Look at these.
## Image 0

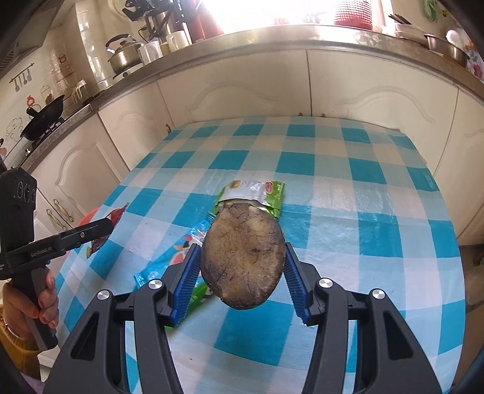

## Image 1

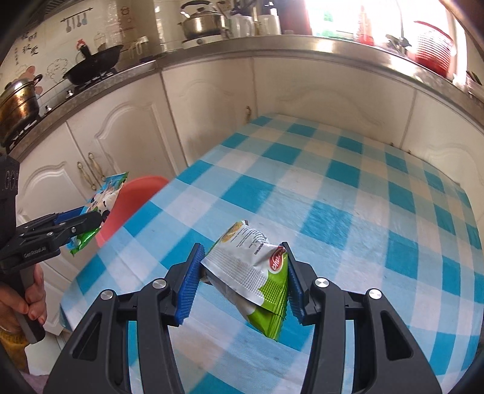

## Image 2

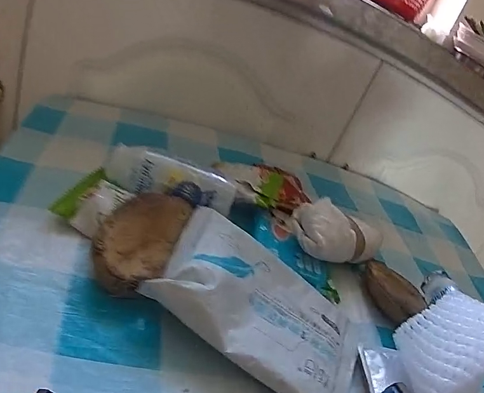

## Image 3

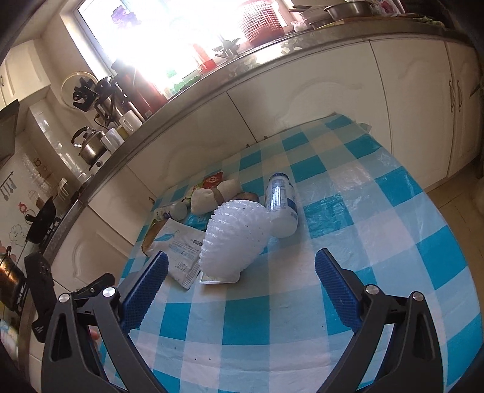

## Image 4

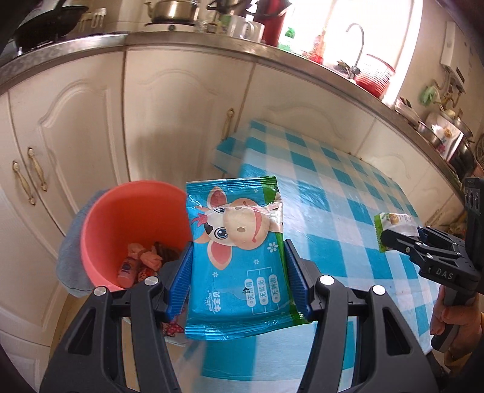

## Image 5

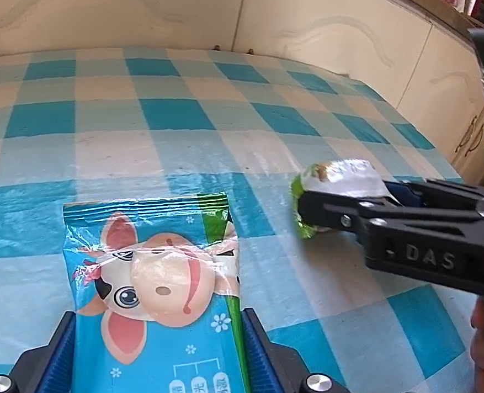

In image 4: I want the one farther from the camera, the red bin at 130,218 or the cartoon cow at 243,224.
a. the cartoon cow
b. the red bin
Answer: b
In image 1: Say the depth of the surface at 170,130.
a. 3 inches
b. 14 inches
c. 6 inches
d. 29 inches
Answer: d
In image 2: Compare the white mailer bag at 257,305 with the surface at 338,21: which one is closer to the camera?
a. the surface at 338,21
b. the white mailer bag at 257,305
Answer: b
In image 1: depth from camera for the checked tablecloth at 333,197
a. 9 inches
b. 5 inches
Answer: a
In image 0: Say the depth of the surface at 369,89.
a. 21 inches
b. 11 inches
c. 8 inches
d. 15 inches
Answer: b
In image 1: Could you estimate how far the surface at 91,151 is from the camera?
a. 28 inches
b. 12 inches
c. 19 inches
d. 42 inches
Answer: c
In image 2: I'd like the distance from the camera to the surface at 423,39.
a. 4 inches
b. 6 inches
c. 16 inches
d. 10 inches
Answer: c
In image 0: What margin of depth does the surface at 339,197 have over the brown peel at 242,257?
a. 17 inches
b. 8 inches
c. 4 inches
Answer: c
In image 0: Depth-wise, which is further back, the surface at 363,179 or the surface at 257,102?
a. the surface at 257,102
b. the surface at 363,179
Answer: a
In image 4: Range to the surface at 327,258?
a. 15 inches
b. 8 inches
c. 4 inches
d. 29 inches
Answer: b
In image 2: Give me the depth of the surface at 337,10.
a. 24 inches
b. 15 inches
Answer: b
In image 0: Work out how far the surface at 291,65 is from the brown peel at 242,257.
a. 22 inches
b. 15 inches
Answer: b
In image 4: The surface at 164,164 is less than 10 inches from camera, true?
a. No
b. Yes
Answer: a
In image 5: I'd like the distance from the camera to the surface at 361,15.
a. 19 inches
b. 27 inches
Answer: a
